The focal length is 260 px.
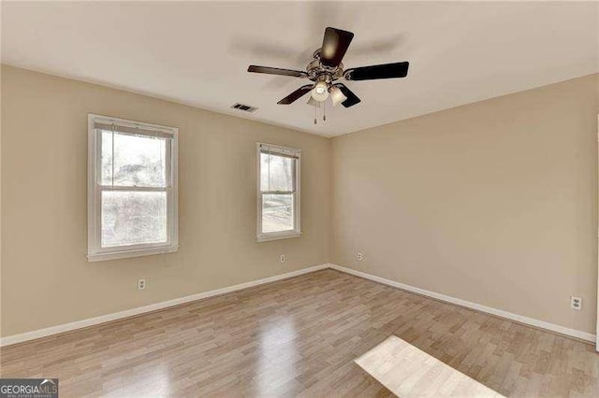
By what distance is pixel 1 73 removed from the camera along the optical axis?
242 cm

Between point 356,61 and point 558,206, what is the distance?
8.60 ft

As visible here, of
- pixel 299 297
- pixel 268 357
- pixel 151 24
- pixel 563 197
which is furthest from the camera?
pixel 299 297

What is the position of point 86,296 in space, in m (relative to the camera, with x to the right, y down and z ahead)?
(-2.31, 1.06, 2.81)

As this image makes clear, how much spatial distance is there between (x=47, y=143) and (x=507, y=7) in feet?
13.4

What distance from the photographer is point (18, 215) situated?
2494mm

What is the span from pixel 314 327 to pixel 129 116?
10.6 ft

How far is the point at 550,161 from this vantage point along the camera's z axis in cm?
279

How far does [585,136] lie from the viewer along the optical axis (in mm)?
2607

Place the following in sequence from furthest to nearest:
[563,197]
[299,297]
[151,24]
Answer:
[299,297] > [563,197] > [151,24]

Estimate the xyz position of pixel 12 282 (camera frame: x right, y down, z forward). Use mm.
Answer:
(-2723, 795, 2467)

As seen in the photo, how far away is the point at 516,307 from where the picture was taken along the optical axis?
2986mm

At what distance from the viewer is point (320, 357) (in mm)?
2285

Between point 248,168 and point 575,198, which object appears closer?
point 575,198

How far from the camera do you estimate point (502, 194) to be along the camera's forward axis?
311 cm

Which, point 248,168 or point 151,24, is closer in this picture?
point 151,24

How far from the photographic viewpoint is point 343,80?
2730 millimetres

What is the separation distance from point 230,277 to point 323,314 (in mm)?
1530

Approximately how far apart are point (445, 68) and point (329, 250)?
12.1ft

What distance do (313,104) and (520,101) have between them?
241 centimetres

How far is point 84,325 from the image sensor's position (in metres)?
2.78

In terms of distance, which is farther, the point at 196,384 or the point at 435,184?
the point at 435,184

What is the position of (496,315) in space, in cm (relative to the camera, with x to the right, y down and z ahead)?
(235, 139, 310)
